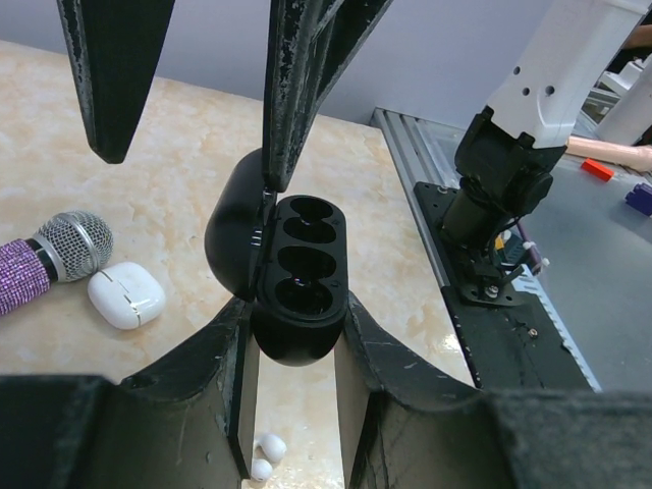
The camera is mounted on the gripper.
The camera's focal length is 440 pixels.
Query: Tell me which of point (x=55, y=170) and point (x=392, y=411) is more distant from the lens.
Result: Seen from the camera, of point (x=55, y=170) and point (x=392, y=411) the further one is point (x=55, y=170).
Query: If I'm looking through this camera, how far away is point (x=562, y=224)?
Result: The distance from the camera to point (x=562, y=224) is 63.3 cm.
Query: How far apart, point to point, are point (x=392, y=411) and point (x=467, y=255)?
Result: distance from point (x=392, y=411) to point (x=467, y=255) is roughly 44.2 cm
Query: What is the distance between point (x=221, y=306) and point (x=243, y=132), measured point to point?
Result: Going straight from point (x=221, y=306) to point (x=243, y=132) covers 28.5 cm.
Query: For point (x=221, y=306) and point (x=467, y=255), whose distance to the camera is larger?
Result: Checking point (x=221, y=306) against point (x=467, y=255), the farther from the camera turns out to be point (x=467, y=255).
